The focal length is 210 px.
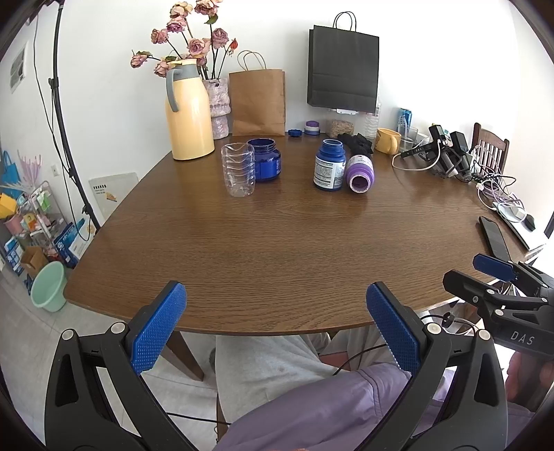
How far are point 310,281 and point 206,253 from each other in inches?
6.01

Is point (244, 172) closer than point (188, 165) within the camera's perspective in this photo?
Yes

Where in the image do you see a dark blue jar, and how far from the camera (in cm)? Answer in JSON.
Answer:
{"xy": [264, 160], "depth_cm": 43.2}

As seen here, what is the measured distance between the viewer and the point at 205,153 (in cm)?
60.6

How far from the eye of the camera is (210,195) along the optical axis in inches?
16.73

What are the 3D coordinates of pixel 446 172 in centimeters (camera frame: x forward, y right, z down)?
(53.3, 57.9, -16.1)

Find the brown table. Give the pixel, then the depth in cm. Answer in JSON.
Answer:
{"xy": [277, 243], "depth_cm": 31.7}

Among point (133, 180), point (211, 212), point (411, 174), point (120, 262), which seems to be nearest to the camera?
point (120, 262)

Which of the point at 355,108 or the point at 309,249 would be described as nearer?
the point at 309,249

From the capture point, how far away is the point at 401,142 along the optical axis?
69.4 cm

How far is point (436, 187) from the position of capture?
0.483 metres

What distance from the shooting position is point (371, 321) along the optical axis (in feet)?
0.690

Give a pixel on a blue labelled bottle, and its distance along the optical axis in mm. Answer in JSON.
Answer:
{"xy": [329, 164], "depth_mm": 401}

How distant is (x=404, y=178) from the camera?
1.681ft

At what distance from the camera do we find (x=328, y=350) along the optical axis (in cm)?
40.3

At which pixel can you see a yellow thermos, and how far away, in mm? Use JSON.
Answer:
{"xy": [188, 111], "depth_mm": 508}

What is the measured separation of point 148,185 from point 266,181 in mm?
304

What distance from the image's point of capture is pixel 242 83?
67.4cm

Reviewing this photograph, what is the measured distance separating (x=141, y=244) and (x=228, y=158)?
21.5cm

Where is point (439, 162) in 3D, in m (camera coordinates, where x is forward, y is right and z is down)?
(0.559, 0.572, -0.201)

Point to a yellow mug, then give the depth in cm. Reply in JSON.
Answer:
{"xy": [387, 140], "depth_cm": 63.0}

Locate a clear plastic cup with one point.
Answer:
(239, 170)

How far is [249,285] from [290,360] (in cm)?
16.7
